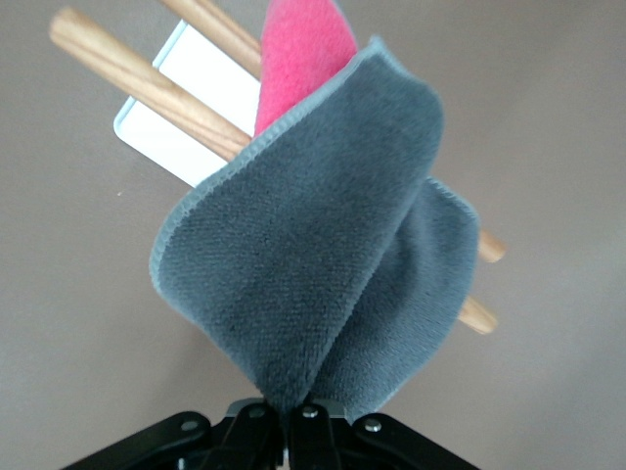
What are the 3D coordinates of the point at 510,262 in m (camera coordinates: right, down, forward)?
(0.183, 0.022, 0.355)

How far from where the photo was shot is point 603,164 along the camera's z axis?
1.179 ft

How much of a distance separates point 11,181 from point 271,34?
202 millimetres

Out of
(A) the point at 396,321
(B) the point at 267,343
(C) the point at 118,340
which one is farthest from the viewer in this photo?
(C) the point at 118,340

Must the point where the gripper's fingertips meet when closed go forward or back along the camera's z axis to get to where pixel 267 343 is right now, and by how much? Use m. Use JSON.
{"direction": "back", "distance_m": 0.040}

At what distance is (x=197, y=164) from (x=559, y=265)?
34.9 cm

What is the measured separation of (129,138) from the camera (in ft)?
0.840

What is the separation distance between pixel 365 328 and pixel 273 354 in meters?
0.048

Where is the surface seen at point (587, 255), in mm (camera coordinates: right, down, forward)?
(272, 16, 376)

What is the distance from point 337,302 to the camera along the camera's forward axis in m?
0.130

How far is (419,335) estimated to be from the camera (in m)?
0.166

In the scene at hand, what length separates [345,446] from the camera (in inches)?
4.17

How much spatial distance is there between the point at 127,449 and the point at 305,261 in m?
0.075

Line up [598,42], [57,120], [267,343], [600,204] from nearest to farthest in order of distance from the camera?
[267,343], [57,120], [598,42], [600,204]

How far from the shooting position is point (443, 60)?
0.301 metres

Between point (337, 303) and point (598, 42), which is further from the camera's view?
point (598, 42)

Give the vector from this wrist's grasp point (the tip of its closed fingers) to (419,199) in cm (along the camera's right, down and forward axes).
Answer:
(6.0, -8.2, 1.9)

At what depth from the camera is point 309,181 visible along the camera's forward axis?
143 mm

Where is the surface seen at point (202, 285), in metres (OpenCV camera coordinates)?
(-0.038, 0.015, 0.127)

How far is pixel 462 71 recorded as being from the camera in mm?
307

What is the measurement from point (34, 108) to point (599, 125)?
458 millimetres

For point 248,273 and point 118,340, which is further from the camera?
point 118,340

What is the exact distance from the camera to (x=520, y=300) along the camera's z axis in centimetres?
36.7

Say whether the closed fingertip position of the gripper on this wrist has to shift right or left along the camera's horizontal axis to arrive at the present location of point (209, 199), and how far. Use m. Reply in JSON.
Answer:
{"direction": "left", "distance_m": 0.026}

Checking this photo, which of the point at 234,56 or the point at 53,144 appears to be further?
the point at 53,144

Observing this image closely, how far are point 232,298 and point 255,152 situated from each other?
0.169 ft

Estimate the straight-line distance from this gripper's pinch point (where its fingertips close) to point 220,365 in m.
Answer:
0.160
